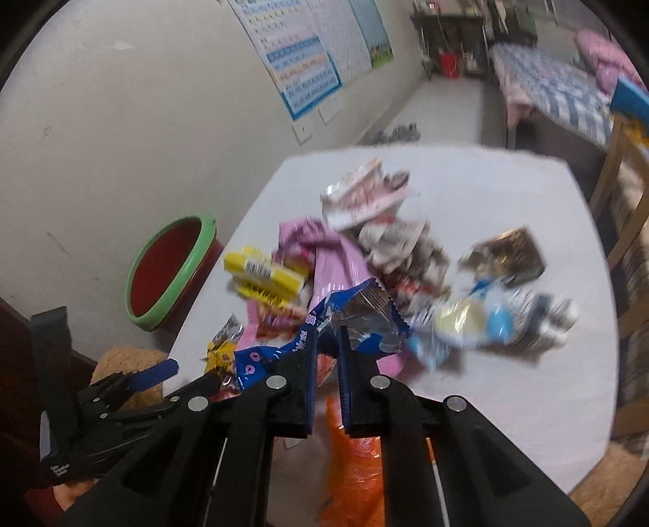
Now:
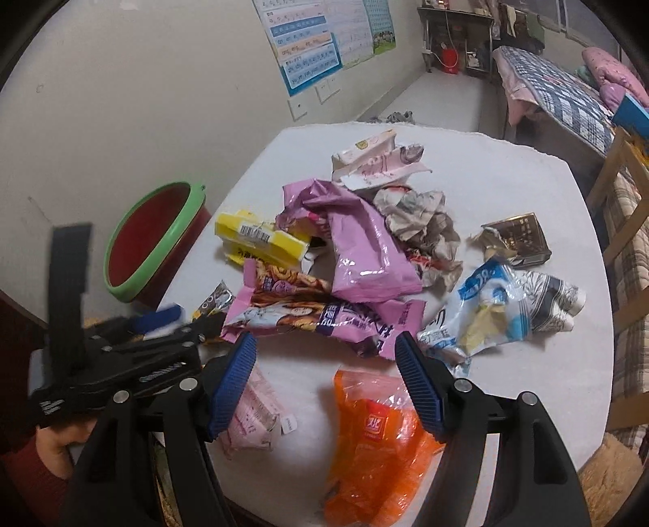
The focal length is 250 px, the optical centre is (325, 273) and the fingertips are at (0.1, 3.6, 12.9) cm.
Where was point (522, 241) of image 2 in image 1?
[513, 258]
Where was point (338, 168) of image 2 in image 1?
[326, 205]
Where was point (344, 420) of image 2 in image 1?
[336, 442]
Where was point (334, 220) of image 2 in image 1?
[319, 259]
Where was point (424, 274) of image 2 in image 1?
[412, 301]
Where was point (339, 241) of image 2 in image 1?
[320, 280]
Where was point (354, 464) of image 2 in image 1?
[345, 481]
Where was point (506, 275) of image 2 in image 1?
[494, 296]
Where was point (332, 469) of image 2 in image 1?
[327, 485]
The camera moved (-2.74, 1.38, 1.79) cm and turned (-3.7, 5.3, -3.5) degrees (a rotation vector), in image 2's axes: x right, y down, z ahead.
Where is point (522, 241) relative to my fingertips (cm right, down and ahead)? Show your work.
Match in image 1: (513, 258)
Lens distortion: too large to triangulate
Estimated depth ≈ 18.9 cm
Right of the camera ≈ 19.6 cm
Down from the camera ≈ -3.2 cm
From the fingertips = (right, down, depth) − fingertips = (19.6, -3.2, 18.9) − (0.1, 3.6, 12.9) = (19.5, -6.8, 6.0) cm
Between the fingers? no
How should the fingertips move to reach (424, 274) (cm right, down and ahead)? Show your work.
Match in image 1: (412, 301)
Lens distortion: small
With the camera's turn undone = (412, 301) rotated by (3.7, -5.3, 3.5) degrees = (385, 289)
Parallax in x = 385 − 424 = -39 px
Pixels from centre = 385 − 325 = 60 px
Depth = (focal length × move right − pixels from centre × move ahead) / parallax = (250 × (-2.74) − 60 × 1.79) / (-39) = (-685 − 107.4) / (-39) = -792.4 / (-39) = 20.3 cm
Right of the camera ≈ 8.5 cm
Down from the camera ≈ 0.1 cm
From the fingertips = (right, down, depth) − fingertips = (8.5, 0.1, 20.3) − (0.1, 3.6, 12.9) = (8.4, -3.5, 7.4) cm
Between the fingers? no
